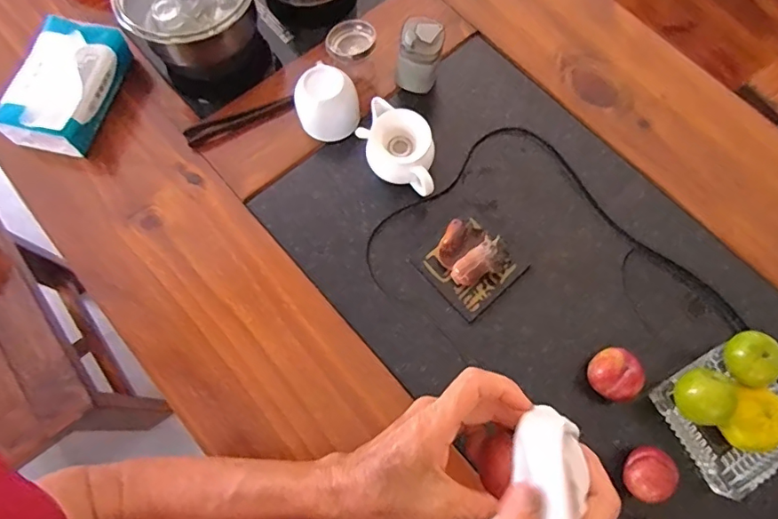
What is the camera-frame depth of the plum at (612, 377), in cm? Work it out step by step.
Edge pixels: (585, 374), (645, 374)
True span across the view ≈ 6.4 cm
Span in pixels = 645 - 585 = 60 px
Focal length ≈ 510 px
Depth = focal length × true span / span in pixels = 510 × 6.4 / 60 = 54.4 cm
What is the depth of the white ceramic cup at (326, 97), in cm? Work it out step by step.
Edge pixels: (325, 64), (325, 143)
True span across the view ≈ 9.7 cm
Span in pixels = 143 - 64 = 79 px
Depth = focal length × true span / span in pixels = 510 × 9.7 / 79 = 62.6 cm
